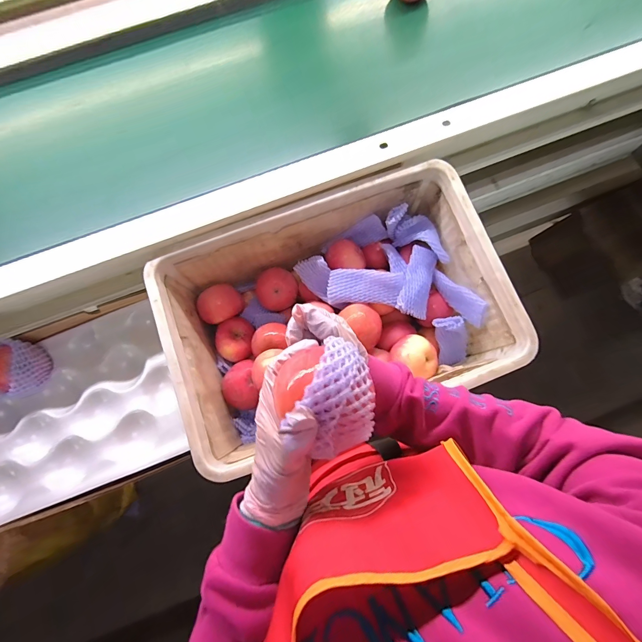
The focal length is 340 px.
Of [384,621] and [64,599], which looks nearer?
[384,621]

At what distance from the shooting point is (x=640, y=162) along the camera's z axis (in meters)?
0.946

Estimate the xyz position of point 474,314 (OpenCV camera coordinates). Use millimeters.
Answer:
(262, -11, 574)

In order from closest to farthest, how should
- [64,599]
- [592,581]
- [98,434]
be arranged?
[592,581], [98,434], [64,599]

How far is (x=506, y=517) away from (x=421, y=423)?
0.482 feet

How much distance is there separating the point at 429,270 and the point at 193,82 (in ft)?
3.113

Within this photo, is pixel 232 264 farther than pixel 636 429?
No

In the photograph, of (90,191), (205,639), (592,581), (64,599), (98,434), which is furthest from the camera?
(64,599)

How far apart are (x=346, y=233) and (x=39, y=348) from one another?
0.595m

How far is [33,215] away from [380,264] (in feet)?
4.049

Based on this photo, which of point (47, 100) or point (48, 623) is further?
point (48, 623)

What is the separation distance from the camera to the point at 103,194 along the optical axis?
120.8 centimetres

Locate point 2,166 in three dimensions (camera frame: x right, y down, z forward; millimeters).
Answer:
(-987, -479, 1045)

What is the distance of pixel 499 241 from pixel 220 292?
124.5cm

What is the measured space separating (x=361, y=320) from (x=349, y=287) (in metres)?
0.062

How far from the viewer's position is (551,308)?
1.438 metres

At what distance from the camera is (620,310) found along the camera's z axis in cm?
131.3

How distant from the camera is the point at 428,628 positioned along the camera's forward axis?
7.10 inches

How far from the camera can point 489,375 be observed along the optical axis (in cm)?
47.5

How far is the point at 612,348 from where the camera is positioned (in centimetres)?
135.7

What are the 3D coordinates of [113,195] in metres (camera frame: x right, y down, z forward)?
(-0.753, -0.457, 1.226)

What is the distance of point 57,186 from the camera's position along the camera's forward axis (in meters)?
1.141

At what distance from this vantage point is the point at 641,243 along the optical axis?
1.142 m
